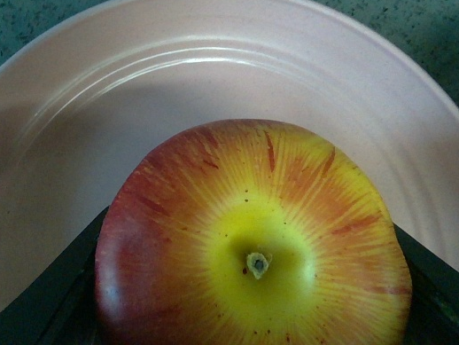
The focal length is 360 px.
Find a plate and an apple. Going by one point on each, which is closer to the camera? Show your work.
Plate: pixel (39, 150), depth ~ 13.1 cm
Apple: pixel (246, 233), depth ~ 6.9 cm
Compare the depths: 6.9 < 13.1
Answer: apple
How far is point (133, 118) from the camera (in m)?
0.144
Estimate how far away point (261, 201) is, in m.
0.070
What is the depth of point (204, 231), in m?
0.068
